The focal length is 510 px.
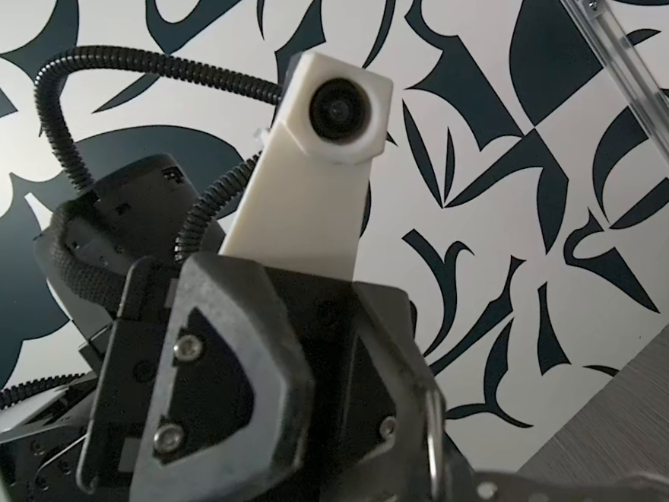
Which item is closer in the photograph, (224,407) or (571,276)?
(224,407)

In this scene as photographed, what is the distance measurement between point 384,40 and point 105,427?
55.2 cm

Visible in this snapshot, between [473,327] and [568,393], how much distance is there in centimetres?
16.0

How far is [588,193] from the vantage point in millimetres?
629

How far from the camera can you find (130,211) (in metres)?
0.24

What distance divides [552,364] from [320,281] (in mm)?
587

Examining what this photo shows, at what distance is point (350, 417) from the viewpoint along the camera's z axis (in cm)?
15.5

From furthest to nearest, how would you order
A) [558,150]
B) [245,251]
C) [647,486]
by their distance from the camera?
[558,150]
[245,251]
[647,486]

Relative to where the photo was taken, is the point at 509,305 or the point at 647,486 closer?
the point at 647,486

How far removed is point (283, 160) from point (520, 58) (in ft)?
1.83

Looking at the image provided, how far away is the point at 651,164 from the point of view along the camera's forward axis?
2.033ft

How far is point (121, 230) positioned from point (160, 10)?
1.595ft

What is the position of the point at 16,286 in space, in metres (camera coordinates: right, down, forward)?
(-0.341, 0.030, 0.670)

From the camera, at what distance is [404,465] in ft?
0.48

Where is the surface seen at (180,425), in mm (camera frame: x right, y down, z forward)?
(-36, 39, 143)

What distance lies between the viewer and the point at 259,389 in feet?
0.37

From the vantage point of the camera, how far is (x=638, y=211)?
2.060ft

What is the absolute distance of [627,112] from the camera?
614 mm

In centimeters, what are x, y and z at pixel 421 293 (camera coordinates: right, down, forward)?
(11.5, 5.0, 65.6)

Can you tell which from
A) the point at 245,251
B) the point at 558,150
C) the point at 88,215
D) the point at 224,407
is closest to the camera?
the point at 224,407

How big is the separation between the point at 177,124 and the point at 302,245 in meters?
0.52

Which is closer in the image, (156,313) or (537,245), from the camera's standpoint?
(156,313)

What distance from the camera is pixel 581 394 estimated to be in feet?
2.17
